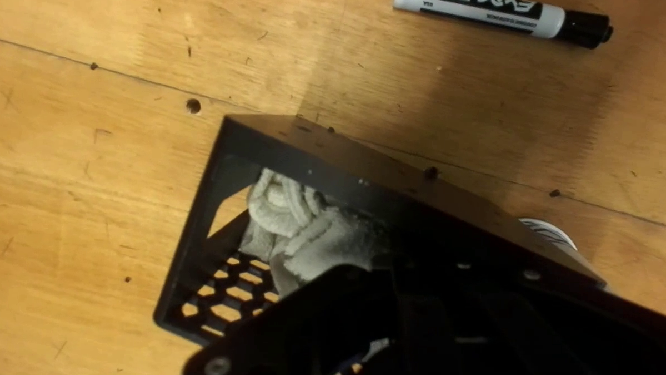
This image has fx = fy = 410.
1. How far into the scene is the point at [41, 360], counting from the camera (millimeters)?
314mm
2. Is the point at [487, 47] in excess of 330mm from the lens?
No
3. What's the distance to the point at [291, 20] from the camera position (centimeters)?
24.8cm
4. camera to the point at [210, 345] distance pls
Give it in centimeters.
9.2cm
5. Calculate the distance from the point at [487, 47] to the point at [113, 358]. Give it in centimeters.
33.7cm
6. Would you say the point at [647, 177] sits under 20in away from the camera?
Yes
